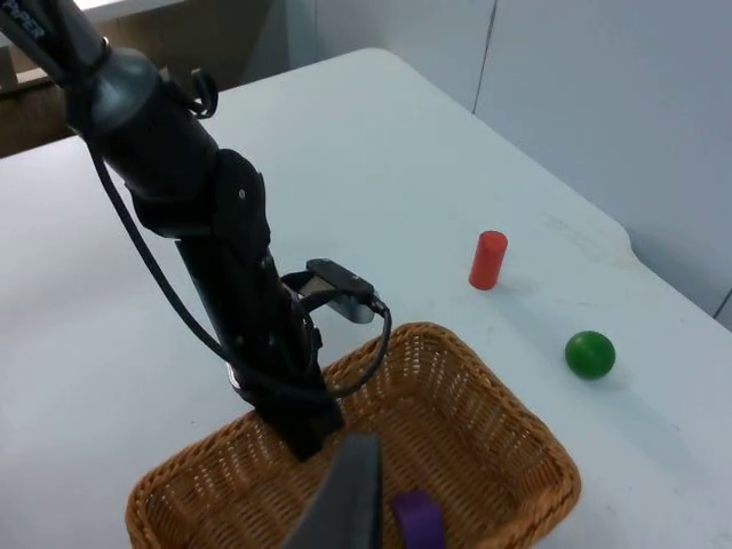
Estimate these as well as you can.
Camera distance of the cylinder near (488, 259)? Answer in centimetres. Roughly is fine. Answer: roughly 71 centimetres
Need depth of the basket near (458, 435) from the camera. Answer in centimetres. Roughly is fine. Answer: roughly 61 centimetres
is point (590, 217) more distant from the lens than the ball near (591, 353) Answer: yes
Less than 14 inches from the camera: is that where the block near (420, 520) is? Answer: no
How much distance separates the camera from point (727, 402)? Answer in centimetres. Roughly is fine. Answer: roughly 66 centimetres
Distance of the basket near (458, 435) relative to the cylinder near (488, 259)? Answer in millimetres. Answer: roughly 194 millimetres
